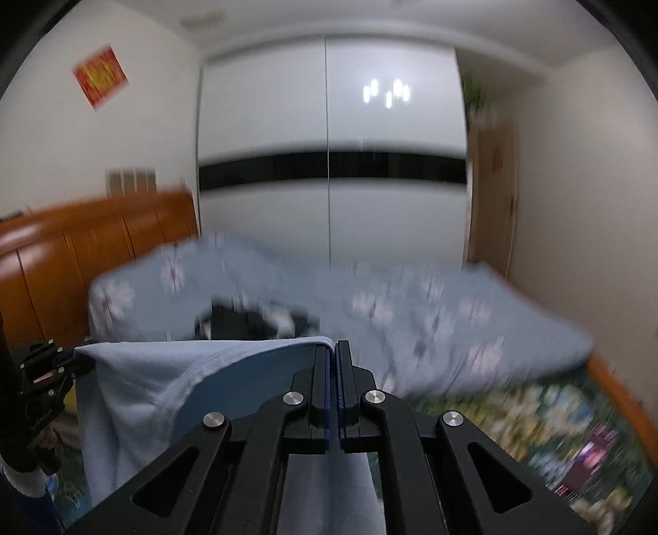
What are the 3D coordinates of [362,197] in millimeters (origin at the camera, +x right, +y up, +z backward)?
(241, 606, -1698)

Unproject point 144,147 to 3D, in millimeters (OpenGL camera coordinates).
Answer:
(-1170, 863, -1115)

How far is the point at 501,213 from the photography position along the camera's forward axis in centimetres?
246.8

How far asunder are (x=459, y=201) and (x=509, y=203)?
1.382 meters

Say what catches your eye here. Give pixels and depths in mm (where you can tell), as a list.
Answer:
- white wardrobe [329, 165]: 1641 mm
- orange wooden headboard [82, 247]
- pale blue flowered cover [432, 313]: 941 mm
- floral blanket [535, 424]

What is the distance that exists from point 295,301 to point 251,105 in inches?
61.13

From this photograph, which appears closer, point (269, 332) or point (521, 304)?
point (269, 332)

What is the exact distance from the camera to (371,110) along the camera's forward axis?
1470 mm

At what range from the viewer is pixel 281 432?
6.3 centimetres

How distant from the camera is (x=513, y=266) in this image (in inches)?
94.04

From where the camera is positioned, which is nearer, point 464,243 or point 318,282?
point 318,282

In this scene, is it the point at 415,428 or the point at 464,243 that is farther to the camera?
the point at 464,243

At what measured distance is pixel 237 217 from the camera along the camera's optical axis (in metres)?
1.812

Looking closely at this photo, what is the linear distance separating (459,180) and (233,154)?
1706mm

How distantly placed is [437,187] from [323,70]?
4.026 ft

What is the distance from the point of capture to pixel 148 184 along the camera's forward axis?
3.943 feet

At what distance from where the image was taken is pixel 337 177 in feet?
5.460

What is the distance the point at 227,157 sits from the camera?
166.7 centimetres
